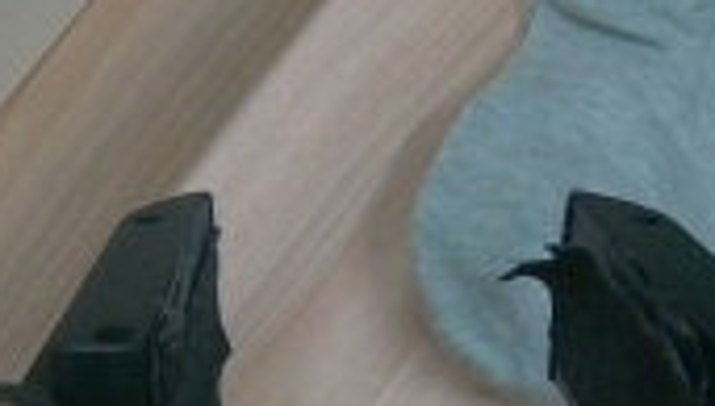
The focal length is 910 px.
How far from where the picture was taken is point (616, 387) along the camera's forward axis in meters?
0.09

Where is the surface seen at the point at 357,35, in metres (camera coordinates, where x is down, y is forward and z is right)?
(-0.039, 0.217, 0.000)

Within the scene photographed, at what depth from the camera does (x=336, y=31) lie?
0.710 feet

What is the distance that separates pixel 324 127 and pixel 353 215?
22 mm

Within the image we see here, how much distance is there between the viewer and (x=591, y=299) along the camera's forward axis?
10.1 cm

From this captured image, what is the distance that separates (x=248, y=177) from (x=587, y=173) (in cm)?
7.3

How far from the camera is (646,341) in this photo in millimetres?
87

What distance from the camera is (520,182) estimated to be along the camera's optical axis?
7.29 inches

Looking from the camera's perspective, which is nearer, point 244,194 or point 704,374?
point 704,374

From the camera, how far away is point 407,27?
8.60 inches

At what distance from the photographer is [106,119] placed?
205 millimetres

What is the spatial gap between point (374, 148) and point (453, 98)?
0.02 metres

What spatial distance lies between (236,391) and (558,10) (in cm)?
11.2

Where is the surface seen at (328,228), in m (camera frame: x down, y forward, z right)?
(0.006, 0.204, -0.007)

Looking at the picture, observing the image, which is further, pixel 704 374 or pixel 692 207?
pixel 692 207

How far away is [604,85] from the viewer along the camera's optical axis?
198 millimetres

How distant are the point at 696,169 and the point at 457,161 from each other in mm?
58

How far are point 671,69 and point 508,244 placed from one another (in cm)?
6.0

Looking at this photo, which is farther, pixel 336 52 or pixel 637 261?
pixel 336 52

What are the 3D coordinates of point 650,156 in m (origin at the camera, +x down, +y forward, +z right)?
(-0.009, 0.193, 0.061)

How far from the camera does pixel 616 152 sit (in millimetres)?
190
